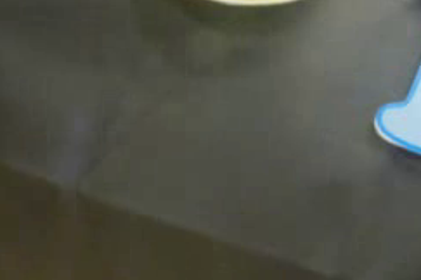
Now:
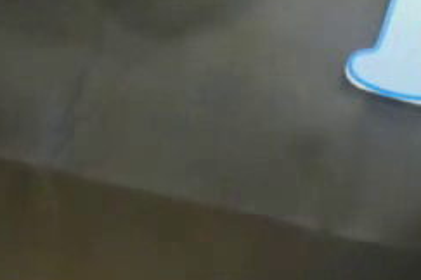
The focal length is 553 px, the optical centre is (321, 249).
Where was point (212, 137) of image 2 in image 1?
[239, 175]
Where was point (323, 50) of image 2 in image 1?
[354, 99]
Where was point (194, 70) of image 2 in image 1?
[228, 107]
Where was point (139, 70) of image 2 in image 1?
[174, 101]
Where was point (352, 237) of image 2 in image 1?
out of view
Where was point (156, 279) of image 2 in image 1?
out of view
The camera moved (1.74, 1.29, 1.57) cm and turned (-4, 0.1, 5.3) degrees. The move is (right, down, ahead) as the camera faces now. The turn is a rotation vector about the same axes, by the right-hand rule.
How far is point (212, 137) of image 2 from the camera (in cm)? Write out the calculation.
Same point in image 1: (239, 175)
Lens distortion: too large to triangulate
Depth by eye ≈ 62.3 cm
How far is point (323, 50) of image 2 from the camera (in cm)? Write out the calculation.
Same point in image 1: (354, 99)
Lens distortion: too large to triangulate
Depth by eye ≈ 63.4 cm
